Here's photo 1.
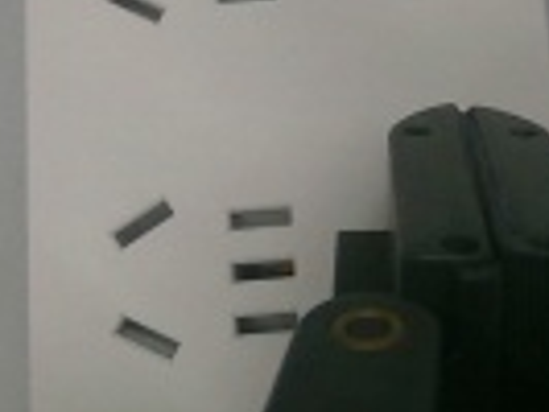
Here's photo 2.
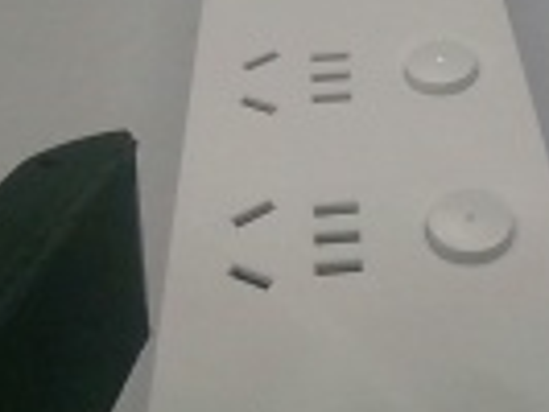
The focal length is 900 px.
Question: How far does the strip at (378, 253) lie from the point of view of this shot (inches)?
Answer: 5.8 inches

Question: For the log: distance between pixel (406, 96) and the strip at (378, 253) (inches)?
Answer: 1.5 inches

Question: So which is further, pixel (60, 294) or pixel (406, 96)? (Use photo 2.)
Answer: pixel (406, 96)

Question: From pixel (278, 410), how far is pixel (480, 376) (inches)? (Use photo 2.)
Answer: 1.2 inches

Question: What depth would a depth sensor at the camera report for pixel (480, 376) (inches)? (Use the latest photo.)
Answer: 5.1 inches

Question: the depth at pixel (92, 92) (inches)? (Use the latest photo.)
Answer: 9.1 inches

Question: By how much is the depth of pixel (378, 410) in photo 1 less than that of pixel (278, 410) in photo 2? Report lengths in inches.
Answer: 2.7 inches

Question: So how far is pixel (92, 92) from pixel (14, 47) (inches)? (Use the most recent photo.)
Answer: 1.3 inches

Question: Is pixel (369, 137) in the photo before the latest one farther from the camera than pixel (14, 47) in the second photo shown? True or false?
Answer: false

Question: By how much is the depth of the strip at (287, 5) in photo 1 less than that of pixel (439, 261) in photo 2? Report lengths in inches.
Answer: 1.2 inches

